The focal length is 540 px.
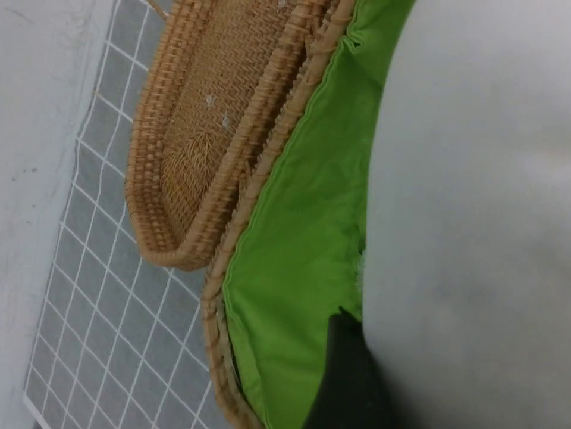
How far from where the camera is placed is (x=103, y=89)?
486 millimetres

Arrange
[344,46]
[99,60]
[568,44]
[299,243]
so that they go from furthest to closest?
[99,60] > [299,243] > [344,46] > [568,44]

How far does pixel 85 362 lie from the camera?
0.528 meters

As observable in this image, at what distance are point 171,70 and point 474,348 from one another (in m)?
0.323

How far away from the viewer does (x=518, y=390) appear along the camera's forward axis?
0.076 meters

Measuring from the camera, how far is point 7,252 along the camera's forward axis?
51.4cm

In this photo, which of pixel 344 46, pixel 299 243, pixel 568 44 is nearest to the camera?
pixel 568 44

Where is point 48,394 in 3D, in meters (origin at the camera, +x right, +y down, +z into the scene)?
(-0.256, 0.195, 0.577)

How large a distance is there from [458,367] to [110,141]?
450 millimetres

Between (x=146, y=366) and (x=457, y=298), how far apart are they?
0.438 m

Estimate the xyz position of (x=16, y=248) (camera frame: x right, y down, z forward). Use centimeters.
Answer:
(-26.1, 3.3, 51.9)

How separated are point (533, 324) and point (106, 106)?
469 millimetres

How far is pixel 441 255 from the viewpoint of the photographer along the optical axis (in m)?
0.081

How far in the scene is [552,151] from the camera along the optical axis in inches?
2.81

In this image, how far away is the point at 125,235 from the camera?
48.0cm

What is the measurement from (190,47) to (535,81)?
312mm

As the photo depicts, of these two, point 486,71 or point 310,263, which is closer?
point 486,71

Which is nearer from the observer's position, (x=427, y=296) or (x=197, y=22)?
(x=427, y=296)

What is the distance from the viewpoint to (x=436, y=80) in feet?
0.262

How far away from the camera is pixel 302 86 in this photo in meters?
0.206

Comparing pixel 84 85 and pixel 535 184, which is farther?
pixel 84 85

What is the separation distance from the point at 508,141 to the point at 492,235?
0.013 metres

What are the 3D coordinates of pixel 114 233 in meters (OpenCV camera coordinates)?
(-0.157, 0.018, 0.489)
